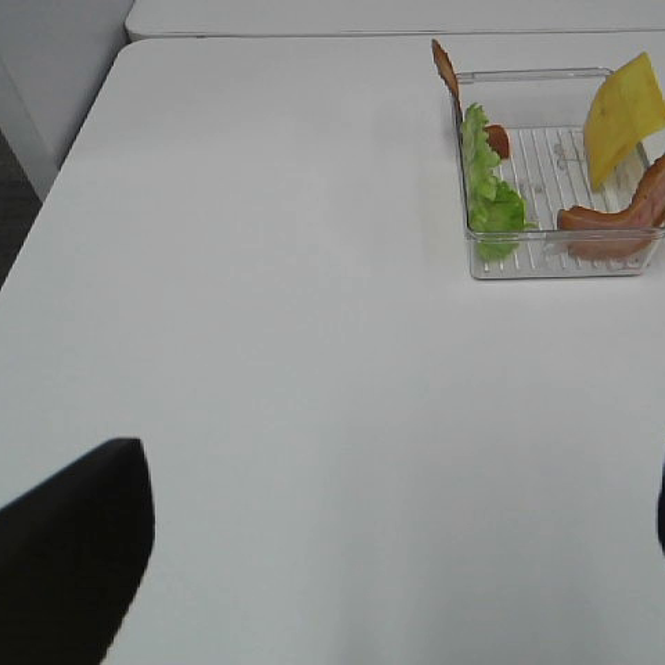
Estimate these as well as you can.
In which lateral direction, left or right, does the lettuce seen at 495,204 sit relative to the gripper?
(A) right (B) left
(A)
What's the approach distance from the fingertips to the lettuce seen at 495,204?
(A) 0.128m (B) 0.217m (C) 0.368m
(C)
